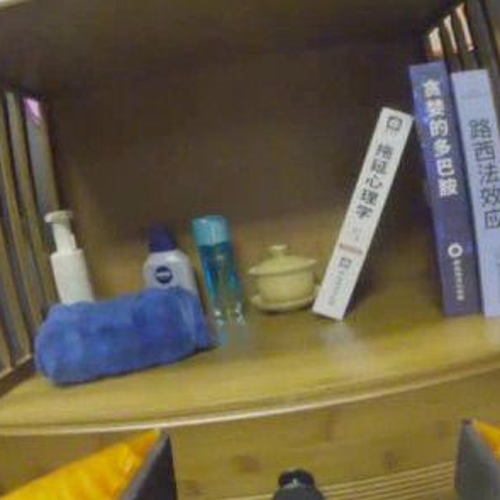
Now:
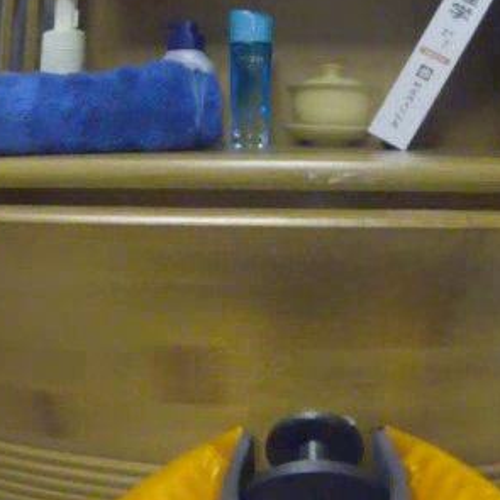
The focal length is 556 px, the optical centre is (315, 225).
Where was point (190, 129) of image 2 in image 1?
[190, 345]
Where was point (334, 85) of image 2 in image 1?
[283, 270]
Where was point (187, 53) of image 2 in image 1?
[167, 254]
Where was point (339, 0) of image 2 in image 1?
[272, 175]
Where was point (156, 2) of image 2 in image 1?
[126, 197]
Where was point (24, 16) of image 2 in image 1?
[32, 241]
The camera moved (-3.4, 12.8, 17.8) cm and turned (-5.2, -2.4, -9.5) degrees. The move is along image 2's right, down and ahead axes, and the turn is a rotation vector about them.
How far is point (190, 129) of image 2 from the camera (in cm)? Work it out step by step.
Same point in image 1: (190, 345)
Lens distortion: too large to triangulate
Estimated depth ≈ 34.2 cm
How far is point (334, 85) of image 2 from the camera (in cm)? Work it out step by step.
Same point in image 1: (283, 270)
Lens distortion: too large to triangulate
Estimated depth ≈ 48.3 cm
